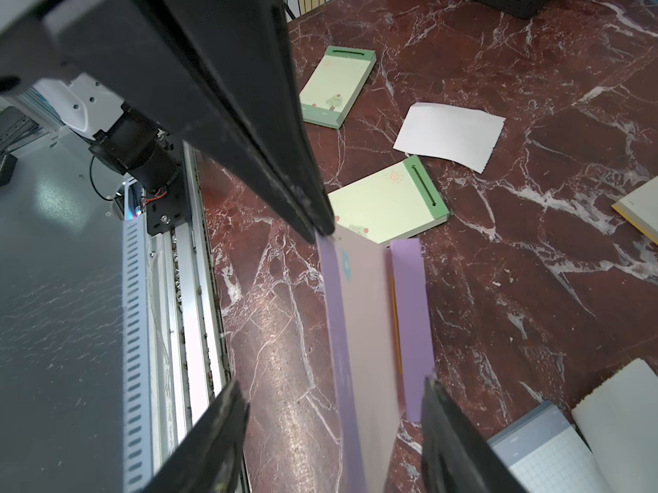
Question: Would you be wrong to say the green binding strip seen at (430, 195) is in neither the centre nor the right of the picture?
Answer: yes

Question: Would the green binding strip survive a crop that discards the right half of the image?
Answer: no

